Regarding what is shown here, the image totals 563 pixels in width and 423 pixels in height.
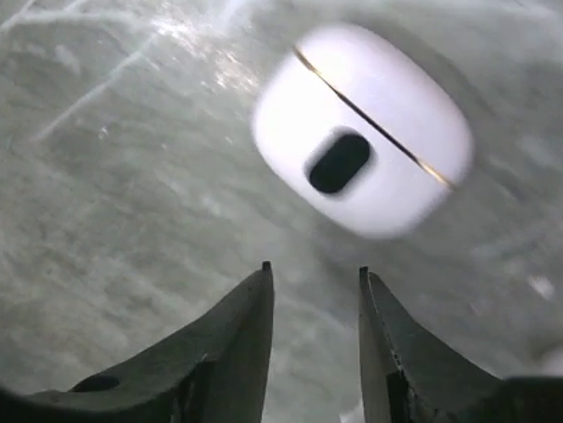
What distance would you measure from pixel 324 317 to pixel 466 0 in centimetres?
10.6

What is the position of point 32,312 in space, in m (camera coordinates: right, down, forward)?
(-0.091, 0.037, 0.210)

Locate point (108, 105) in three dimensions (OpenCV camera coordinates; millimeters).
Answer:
(-52, -32, 171)

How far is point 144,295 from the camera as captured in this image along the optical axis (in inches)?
7.71

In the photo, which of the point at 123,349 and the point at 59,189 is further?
the point at 123,349

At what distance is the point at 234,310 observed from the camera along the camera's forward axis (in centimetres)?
11.2

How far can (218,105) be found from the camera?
0.534 feet

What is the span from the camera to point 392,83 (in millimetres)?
126

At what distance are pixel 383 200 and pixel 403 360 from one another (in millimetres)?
60

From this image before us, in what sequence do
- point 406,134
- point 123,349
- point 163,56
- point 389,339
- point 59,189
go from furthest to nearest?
1. point 123,349
2. point 59,189
3. point 163,56
4. point 406,134
5. point 389,339

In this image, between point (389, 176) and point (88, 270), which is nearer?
point (389, 176)

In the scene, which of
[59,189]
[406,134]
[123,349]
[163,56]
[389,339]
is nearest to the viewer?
[389,339]

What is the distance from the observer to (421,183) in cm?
13.3

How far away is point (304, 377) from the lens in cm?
19.4

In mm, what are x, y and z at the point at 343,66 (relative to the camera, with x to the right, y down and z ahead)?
(15, -34, 128)

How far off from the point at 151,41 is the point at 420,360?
0.120m

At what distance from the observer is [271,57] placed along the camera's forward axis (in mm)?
154

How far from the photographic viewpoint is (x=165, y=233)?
18.4 centimetres

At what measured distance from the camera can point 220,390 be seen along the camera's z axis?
3.35 inches

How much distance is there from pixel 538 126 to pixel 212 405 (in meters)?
0.114

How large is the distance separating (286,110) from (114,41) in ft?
0.200

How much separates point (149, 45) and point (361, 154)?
71 mm

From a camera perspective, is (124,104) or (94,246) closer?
(124,104)
